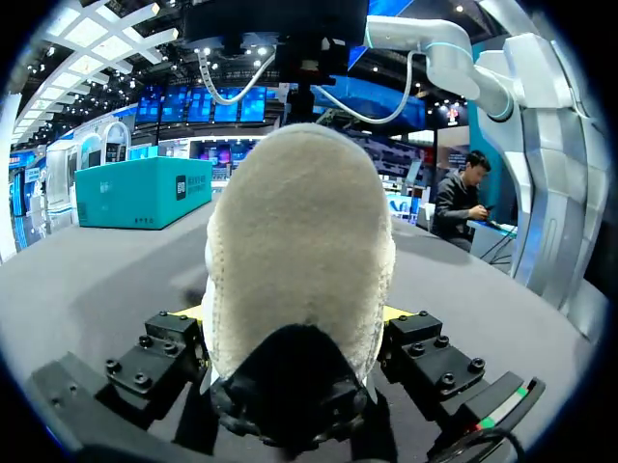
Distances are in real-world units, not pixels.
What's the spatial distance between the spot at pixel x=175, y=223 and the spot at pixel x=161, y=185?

approximately 93 millimetres

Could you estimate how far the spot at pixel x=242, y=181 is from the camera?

approximately 64 millimetres

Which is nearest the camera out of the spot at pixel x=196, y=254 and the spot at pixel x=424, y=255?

the spot at pixel x=196, y=254

